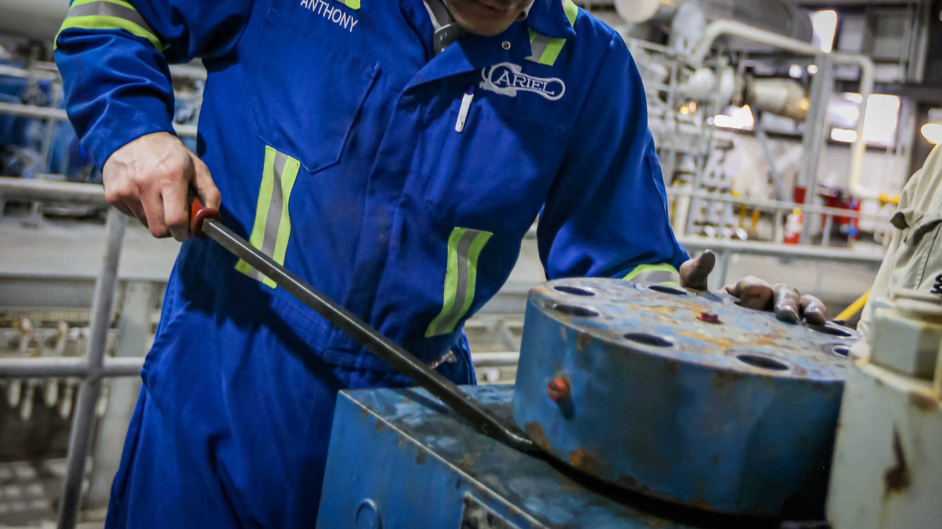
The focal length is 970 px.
Tell me the distance between the camera and the chest pocket at (308, 91). Report lengths in metres. A rough figure will do.
About 1.3 m
Guess how far the steel bar shaft at (372, 340) is from the lens. Report lengths in metres. A rough figure will do.
About 1.1 m
Say the depth of the point at (343, 366). Report lengths in metres. A rough figure will do.
About 1.3 m
Can you tell how far the point at (193, 199) is from the camera in metres? A rough figure will do.
About 1.3 m
What depth would a depth sensor at the camera report for the point at (346, 290) in metres? A rough figure will do.
About 1.3 m
how far away is the point at (565, 30) from the camera in this shot
Report lengths in metres. A rough figure will do.
About 1.4 m
